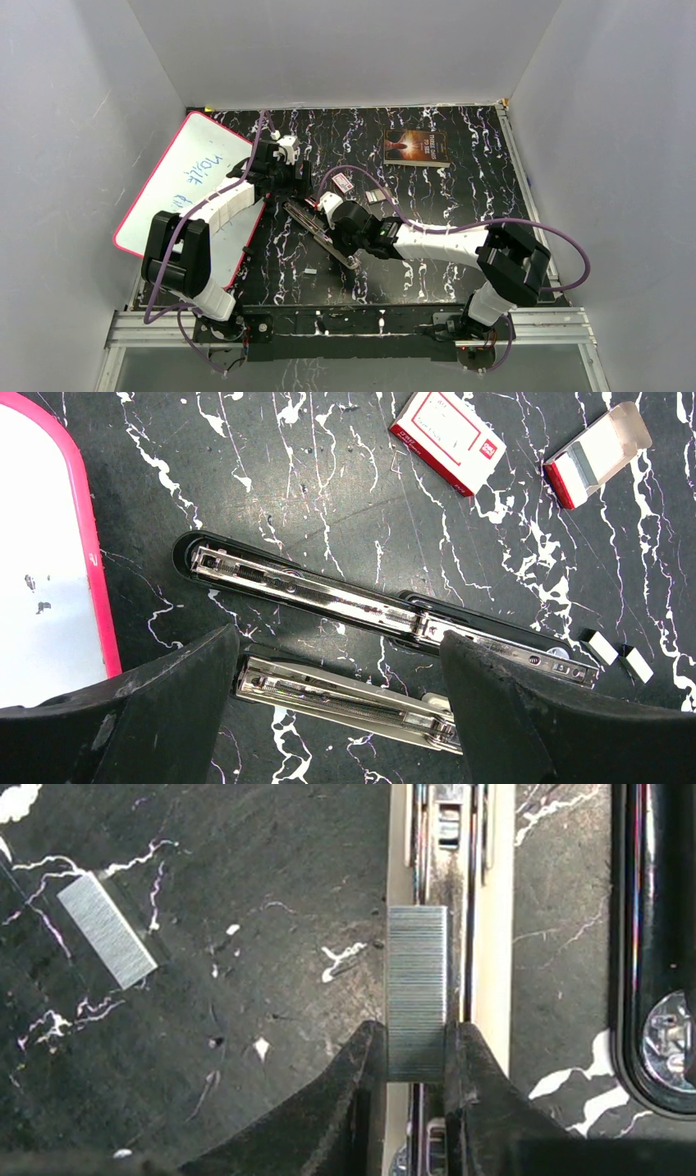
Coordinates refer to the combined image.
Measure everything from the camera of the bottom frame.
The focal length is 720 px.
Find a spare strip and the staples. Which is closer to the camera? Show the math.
Spare strip: pixel (108, 932), depth ≈ 19.5 cm
Staples: pixel (419, 971), depth ≈ 15.1 cm
Depths: 15.1 < 19.5
Closer to the camera: staples
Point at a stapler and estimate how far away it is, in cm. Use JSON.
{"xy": [455, 798], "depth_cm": 16.8}
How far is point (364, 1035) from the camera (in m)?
0.135
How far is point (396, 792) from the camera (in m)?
0.185
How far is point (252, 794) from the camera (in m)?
0.197
